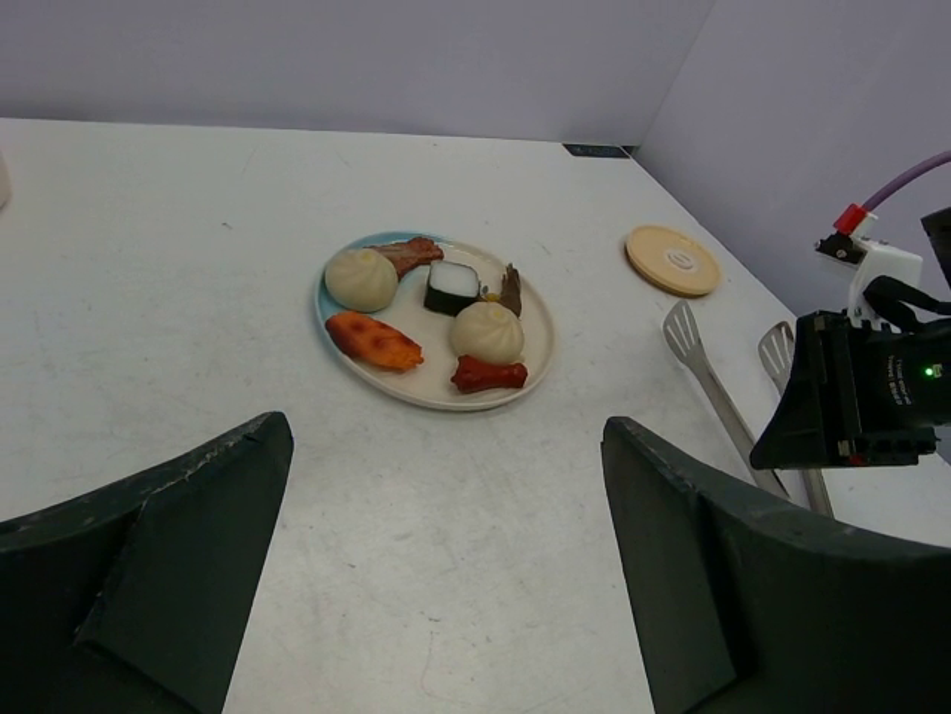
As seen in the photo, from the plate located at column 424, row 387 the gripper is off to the right.
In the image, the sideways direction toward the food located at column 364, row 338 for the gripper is left.
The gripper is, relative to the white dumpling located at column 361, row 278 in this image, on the right.
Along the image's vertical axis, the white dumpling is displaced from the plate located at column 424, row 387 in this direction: up.
